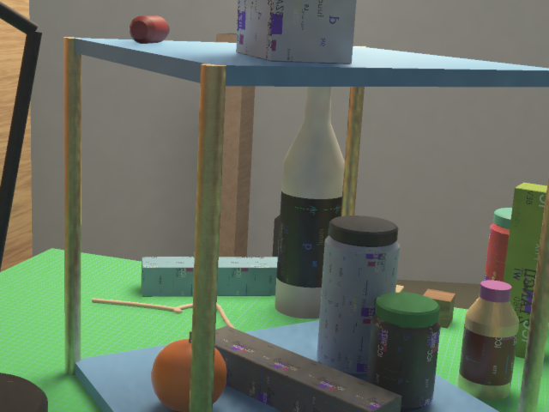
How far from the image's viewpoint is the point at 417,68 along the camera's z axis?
1.991 ft

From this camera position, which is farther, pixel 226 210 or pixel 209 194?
pixel 226 210

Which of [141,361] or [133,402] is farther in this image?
[141,361]

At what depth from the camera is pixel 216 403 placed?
0.768 m

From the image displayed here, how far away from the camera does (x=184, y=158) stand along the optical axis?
4163mm

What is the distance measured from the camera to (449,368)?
906 millimetres

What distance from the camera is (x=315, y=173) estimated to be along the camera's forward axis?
0.987 metres

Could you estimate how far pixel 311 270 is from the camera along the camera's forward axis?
1.014m

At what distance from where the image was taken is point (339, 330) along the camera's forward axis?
0.830 m

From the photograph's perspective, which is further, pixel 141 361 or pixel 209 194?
pixel 141 361

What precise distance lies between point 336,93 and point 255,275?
3.072 meters

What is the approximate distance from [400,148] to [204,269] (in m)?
3.664

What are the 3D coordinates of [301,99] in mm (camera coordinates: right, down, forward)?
(131, -518, 4088)

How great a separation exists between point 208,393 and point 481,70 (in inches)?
12.24

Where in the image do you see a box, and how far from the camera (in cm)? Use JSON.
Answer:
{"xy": [230, 276], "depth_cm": 108.6}

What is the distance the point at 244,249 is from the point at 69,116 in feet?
7.434

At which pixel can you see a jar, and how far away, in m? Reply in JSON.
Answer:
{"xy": [354, 287], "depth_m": 0.815}

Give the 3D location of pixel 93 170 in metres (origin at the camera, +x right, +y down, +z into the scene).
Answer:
(-0.895, -0.177, 4.183)

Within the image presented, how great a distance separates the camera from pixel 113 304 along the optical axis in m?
1.037
